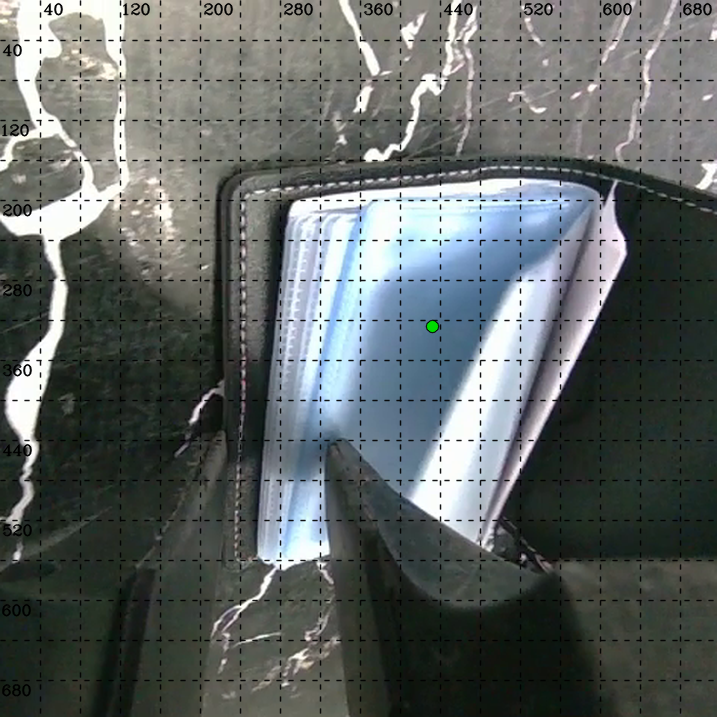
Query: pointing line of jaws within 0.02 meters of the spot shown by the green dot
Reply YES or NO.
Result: NO
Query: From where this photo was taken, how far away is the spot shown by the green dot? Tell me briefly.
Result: Close to 0.145 meters.
